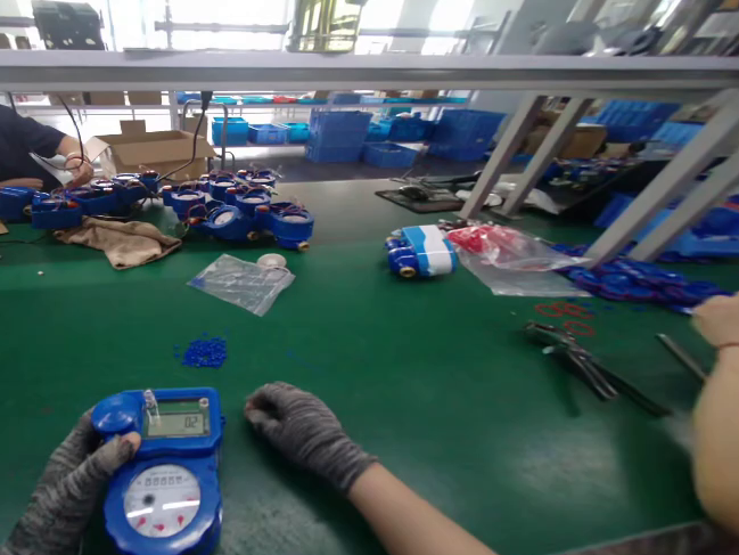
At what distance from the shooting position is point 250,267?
0.66 meters

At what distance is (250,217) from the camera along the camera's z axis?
30.52 inches

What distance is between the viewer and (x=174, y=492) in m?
0.26

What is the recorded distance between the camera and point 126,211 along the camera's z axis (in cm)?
82.7

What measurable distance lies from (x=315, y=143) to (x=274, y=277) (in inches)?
166.31

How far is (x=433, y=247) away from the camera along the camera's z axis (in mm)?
796

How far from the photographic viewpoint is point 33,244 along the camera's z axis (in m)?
0.60

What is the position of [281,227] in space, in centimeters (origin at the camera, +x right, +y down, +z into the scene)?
(-18.6, -14.5, 78.7)

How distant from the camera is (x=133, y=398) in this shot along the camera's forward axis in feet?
0.92

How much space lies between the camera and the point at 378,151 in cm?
558.0

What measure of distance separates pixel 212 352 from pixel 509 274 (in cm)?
68.9

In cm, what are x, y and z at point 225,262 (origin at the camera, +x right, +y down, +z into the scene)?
(-26.8, -3.4, 65.6)

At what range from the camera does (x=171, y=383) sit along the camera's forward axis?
16.87 inches

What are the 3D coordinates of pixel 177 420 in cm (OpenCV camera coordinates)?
(-16.4, 17.4, 29.6)
